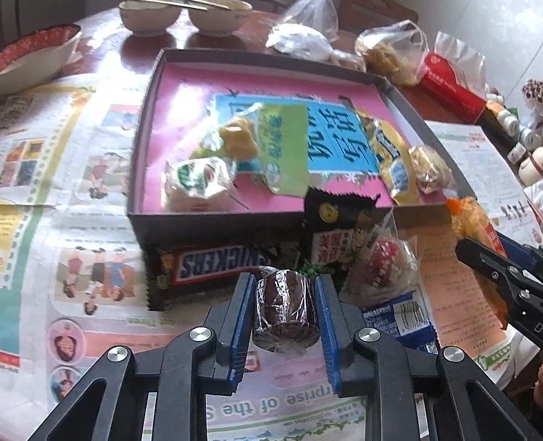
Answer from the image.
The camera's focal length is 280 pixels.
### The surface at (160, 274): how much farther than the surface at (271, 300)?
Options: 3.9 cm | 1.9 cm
3.9 cm

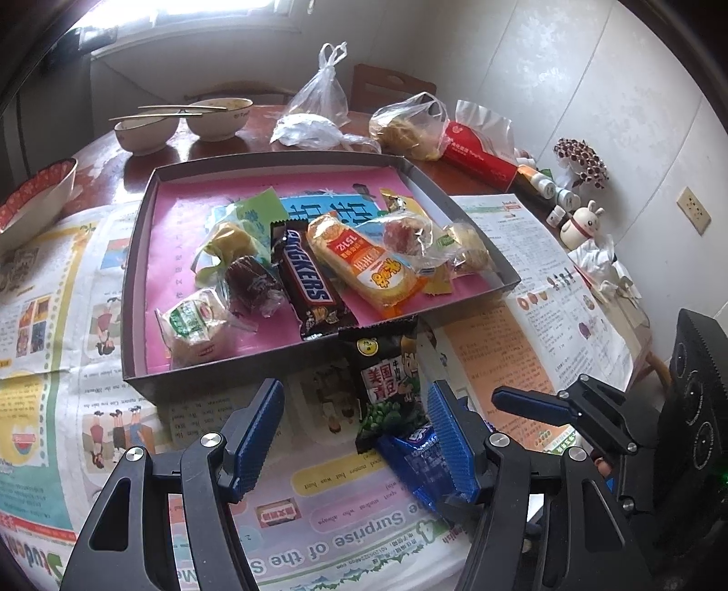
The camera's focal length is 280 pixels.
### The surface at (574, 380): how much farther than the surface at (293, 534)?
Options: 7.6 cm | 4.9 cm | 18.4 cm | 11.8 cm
11.8 cm

